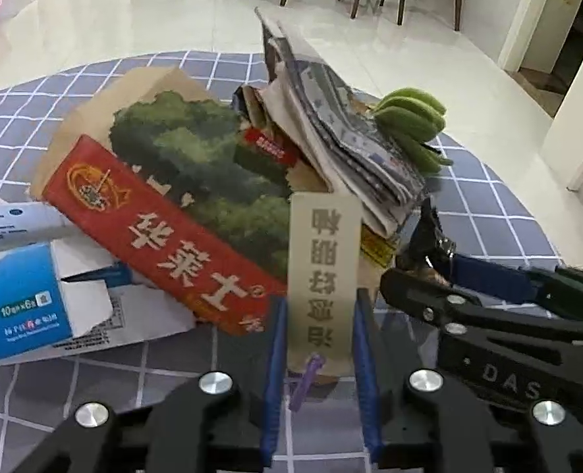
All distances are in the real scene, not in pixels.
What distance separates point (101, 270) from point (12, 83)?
200.3 cm
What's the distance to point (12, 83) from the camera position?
151.8 cm
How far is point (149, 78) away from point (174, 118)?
2.9 cm
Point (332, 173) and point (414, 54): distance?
239.5 cm
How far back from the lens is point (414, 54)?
220.0 cm
